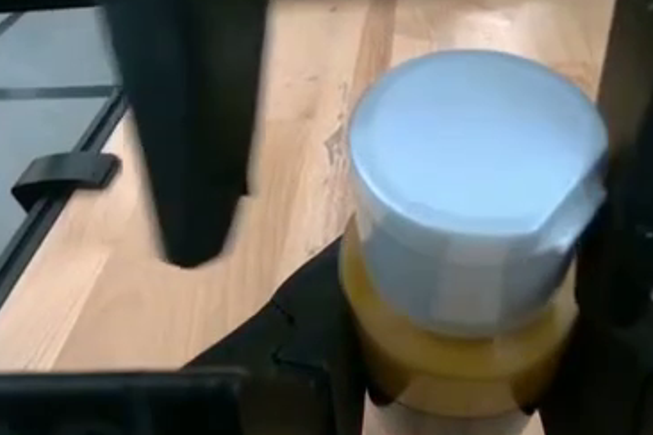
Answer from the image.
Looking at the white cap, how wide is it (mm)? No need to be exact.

Probably around 26 millimeters.

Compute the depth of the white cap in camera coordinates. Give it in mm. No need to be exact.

Approximately 63 millimeters.

